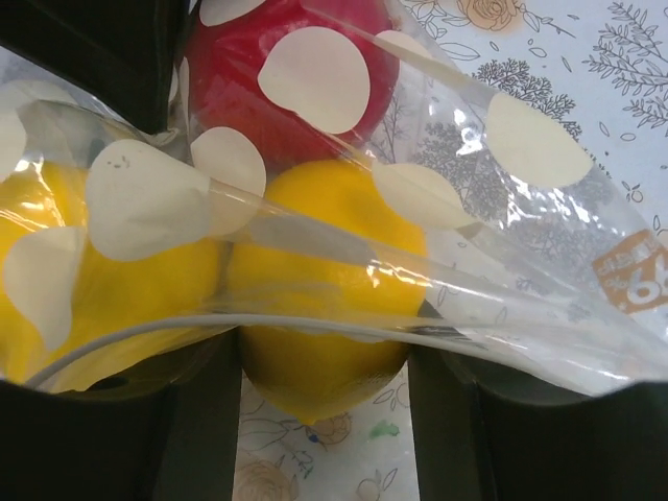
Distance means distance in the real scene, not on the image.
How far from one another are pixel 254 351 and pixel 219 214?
40 millimetres

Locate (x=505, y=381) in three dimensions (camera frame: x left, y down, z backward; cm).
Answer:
(-3.1, 2.3, -7.4)

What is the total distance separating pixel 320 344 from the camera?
109 mm

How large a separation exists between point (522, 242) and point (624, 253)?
5.1cm

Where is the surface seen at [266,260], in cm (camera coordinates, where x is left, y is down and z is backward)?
(1.8, 0.1, -11.0)

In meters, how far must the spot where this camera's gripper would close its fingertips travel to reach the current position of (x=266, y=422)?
0.060

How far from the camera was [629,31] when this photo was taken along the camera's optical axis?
0.669ft

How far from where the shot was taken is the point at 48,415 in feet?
0.142

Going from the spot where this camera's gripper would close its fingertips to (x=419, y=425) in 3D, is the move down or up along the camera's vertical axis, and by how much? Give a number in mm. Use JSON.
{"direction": "down", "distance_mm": 29}

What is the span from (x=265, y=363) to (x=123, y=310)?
1.65 inches

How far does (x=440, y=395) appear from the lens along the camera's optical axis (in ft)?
0.301

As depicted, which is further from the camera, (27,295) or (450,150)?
(450,150)

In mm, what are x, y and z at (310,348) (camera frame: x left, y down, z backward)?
(6, 25, -110)

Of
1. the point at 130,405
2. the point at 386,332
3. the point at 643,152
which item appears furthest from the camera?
the point at 643,152

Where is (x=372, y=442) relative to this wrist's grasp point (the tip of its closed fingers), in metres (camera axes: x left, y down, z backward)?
(-0.017, 0.059, -0.021)

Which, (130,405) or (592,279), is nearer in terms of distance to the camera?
(130,405)

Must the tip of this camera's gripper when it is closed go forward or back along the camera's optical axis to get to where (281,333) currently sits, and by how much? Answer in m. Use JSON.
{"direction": "back", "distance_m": 0.040}

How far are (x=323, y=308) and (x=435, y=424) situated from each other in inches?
1.53

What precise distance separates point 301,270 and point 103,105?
114 millimetres

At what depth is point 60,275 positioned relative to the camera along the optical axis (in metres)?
0.111

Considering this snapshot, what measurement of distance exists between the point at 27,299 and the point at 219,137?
0.070 meters

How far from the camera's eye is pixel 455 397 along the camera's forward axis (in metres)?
0.081

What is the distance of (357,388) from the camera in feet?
0.387

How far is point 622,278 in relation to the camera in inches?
7.07

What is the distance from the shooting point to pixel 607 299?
17.7 centimetres

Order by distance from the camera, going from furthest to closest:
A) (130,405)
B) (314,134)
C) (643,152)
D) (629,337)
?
(643,152), (629,337), (314,134), (130,405)

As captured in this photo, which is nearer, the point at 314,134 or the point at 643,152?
the point at 314,134
